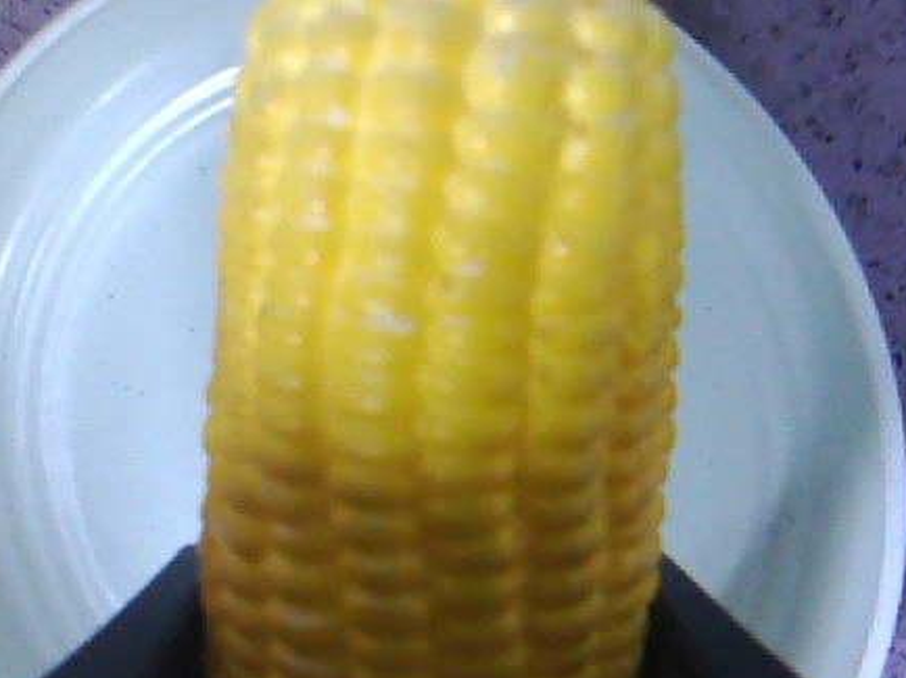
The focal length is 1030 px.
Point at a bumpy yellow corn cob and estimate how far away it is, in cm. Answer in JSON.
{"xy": [439, 434], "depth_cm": 8.7}
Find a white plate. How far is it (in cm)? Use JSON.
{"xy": [49, 330], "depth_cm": 22.2}
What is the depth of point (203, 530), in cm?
10.1
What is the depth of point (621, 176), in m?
0.088
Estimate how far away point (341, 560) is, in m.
0.090
